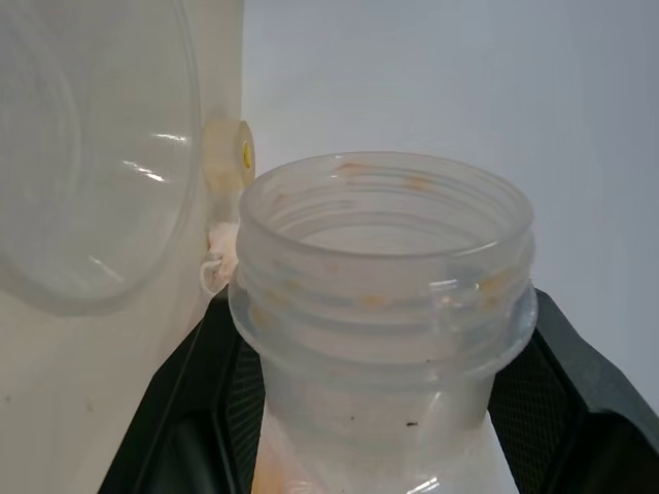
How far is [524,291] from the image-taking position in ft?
0.243

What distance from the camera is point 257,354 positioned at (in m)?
0.071

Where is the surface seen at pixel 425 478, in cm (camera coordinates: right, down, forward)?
(2.1, 4.6, 8.2)

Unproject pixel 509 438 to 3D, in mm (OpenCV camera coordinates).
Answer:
(34, 35, 73)

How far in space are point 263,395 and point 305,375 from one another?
13 millimetres

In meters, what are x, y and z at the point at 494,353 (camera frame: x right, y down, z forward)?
(0.029, 0.017, 0.067)

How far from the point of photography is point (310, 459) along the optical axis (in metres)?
0.085

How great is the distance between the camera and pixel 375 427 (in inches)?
2.84

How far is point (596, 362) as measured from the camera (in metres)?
0.063

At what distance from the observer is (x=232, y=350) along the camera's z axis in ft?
0.217

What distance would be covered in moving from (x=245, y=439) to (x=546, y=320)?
55 mm

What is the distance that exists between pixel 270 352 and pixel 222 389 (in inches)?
0.40

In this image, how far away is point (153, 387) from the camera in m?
0.064

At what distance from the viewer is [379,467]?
81mm

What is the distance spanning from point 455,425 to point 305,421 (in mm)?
27

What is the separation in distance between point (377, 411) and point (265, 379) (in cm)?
2.0

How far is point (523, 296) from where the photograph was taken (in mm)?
73
